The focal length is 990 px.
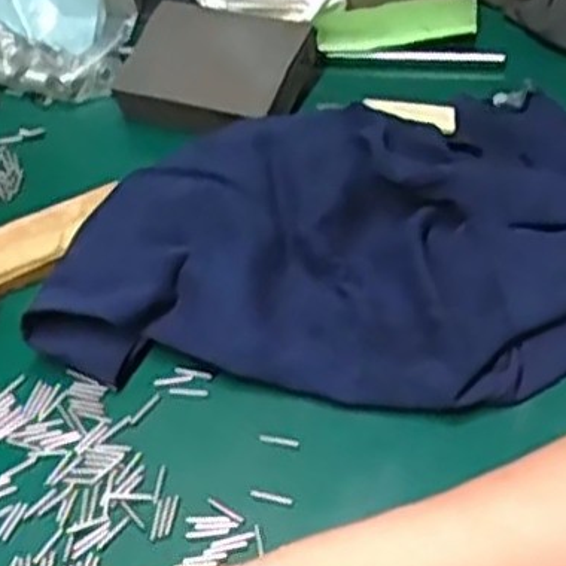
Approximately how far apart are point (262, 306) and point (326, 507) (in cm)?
9.8

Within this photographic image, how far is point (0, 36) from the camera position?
0.616m

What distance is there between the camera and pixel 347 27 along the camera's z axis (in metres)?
0.599

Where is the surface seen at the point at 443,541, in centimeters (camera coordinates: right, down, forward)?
(5.0, 8.1, 31.2)

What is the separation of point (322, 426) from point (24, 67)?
322 millimetres

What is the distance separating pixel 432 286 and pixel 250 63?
0.179m

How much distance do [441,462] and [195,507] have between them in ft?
0.328

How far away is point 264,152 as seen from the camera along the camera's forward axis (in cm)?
48.5

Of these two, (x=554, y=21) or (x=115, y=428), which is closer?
(x=115, y=428)

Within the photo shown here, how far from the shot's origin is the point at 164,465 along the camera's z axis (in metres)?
0.412

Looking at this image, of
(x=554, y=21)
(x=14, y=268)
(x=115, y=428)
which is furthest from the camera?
(x=554, y=21)

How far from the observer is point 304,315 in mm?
446

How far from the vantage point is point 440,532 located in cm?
31.4

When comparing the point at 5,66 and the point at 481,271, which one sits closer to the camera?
the point at 481,271

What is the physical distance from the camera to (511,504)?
1.041 feet

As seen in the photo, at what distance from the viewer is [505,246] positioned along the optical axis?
440 mm

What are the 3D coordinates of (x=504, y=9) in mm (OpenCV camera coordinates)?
(134, -165, 600)

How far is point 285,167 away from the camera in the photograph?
488 mm

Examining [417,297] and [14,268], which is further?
[14,268]

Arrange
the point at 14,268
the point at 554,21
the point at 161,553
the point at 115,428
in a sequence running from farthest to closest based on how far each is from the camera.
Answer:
the point at 554,21 → the point at 14,268 → the point at 115,428 → the point at 161,553

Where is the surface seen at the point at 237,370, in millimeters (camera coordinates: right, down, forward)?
(-20, 38, 432)

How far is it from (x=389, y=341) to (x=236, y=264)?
0.258 feet

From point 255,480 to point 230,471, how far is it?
0.037ft
